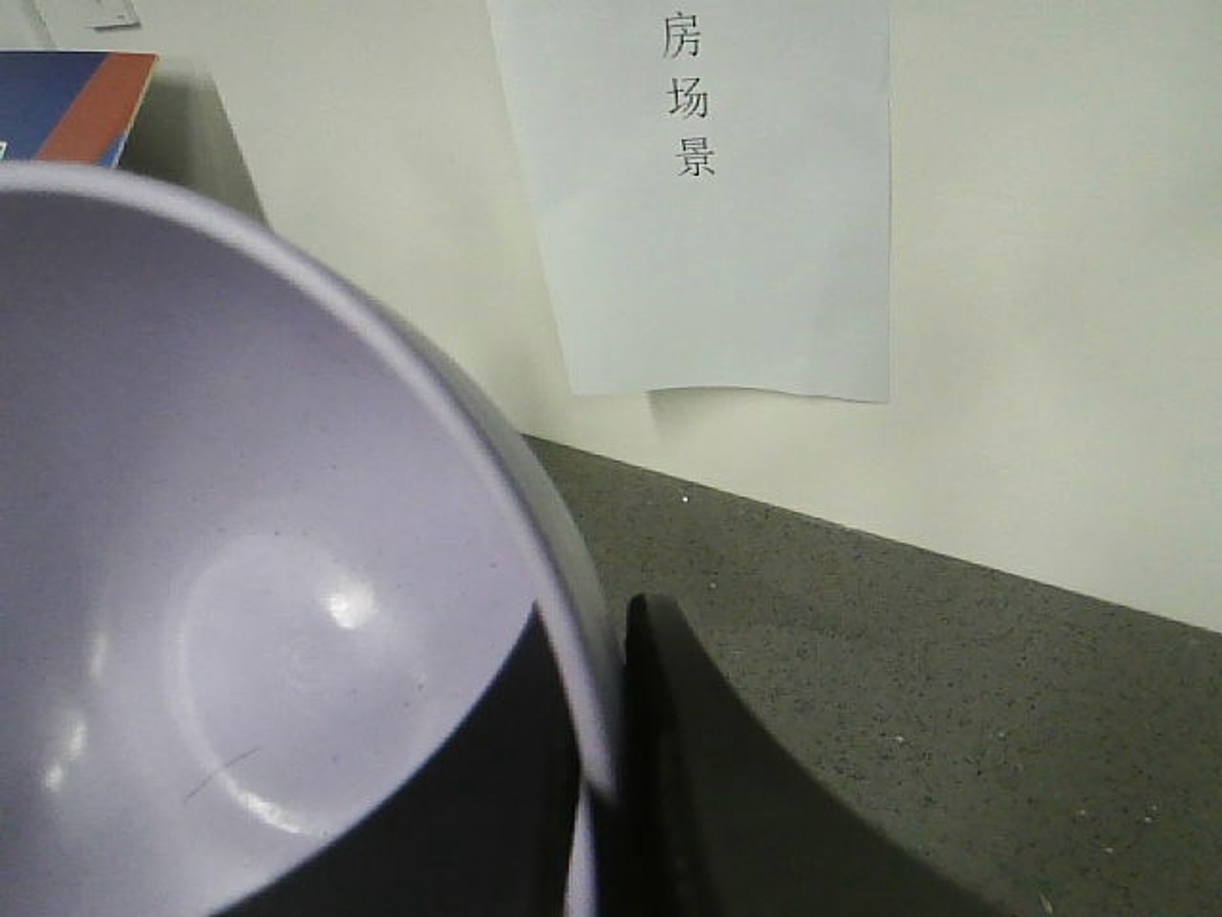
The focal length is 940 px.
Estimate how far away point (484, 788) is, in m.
0.07
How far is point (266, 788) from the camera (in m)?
0.15
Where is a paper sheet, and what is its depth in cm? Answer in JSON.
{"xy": [707, 144], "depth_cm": 51.0}
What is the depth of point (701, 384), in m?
0.61
